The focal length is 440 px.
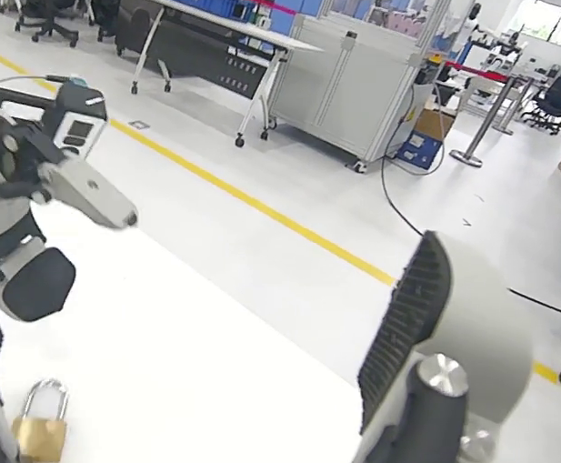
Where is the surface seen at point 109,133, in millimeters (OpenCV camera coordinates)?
(-1082, -665, 2693)

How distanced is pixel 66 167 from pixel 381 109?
3.424 m

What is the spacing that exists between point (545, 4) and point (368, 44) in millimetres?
4253

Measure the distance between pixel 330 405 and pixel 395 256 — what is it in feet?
7.234

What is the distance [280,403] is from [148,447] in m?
0.152

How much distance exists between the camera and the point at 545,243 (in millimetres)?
3625

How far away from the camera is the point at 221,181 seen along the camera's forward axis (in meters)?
2.639

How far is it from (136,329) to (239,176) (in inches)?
93.07

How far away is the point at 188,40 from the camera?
3355mm

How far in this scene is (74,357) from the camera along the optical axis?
405 mm

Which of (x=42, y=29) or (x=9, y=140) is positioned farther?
(x=42, y=29)

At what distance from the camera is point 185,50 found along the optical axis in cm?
340.3

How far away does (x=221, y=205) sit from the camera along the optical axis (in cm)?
240.3

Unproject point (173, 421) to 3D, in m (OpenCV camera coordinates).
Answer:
(-0.096, 0.179, 0.396)

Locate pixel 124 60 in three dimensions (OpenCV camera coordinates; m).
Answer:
(-1.490, -1.730, 4.079)

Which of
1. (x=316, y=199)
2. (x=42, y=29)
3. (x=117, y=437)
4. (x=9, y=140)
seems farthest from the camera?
(x=42, y=29)

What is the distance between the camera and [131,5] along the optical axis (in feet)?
13.032

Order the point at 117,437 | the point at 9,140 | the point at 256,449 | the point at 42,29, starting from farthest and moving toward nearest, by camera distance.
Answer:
the point at 42,29
the point at 256,449
the point at 117,437
the point at 9,140

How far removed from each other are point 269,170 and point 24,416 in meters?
2.756

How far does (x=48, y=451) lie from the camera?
316 mm

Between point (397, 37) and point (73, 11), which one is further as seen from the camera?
point (73, 11)

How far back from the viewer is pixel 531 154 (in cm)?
632.8
